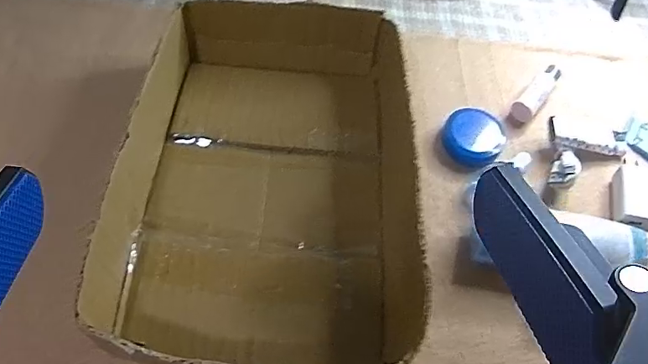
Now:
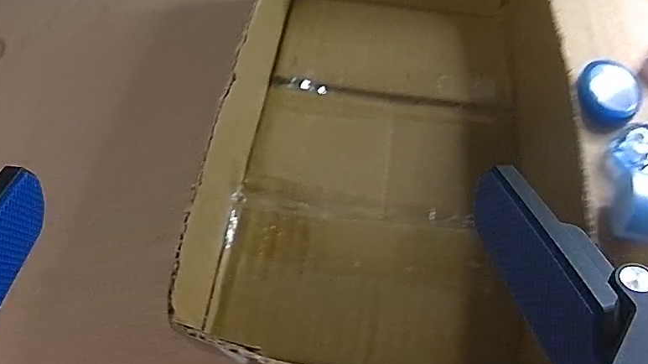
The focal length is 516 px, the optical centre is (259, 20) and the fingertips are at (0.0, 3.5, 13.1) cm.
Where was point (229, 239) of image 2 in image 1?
[131, 266]
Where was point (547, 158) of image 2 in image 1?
[399, 196]
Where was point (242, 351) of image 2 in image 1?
[147, 352]
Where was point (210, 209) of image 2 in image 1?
[111, 241]
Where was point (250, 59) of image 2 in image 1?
[142, 120]
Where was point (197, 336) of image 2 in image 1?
[108, 342]
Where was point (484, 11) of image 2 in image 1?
[357, 71]
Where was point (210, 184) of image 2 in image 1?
[109, 221]
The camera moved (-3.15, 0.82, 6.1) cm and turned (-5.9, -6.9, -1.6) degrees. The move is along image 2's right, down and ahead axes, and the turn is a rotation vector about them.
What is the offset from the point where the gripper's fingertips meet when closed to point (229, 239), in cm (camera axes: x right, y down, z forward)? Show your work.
In image 1: (131, 266)
Lens distortion: too large to triangulate
Estimated depth ≈ 24.3 cm
Right of the camera ≈ -1.5 cm
Down from the camera ≈ 11.0 cm
Offset = (right, down, depth) - fingertips = (-1.5, 11.0, 24.3) - (0.0, 3.5, 13.1) = (-1.5, 7.5, 11.2) cm
Between the fingers? no
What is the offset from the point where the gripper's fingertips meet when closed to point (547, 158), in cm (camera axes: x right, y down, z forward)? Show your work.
In image 1: (399, 196)
Lens distortion: too large to triangulate
Estimated depth ≈ 22.9 cm
Right of the camera ≈ 14.8 cm
Down from the camera ≈ 7.1 cm
Offset = (right, down, depth) - fingertips = (14.8, 7.1, 22.9) - (0.0, 3.5, 13.1) = (14.8, 3.6, 9.8) cm
Between the fingers? no
